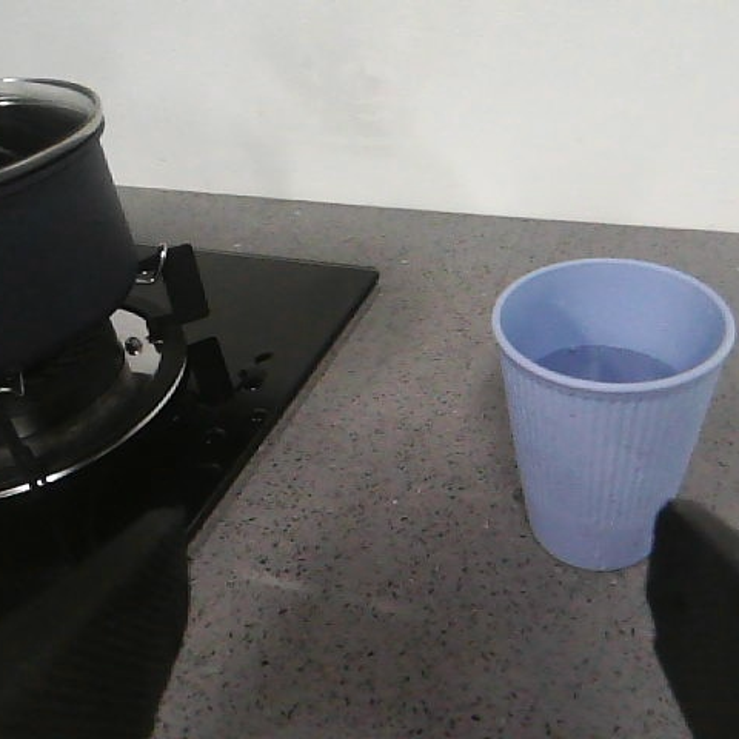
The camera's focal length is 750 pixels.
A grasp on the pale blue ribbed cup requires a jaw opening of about 7.1 centimetres.
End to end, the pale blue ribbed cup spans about 11.9 centimetres.
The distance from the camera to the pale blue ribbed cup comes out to 25.3 centimetres.
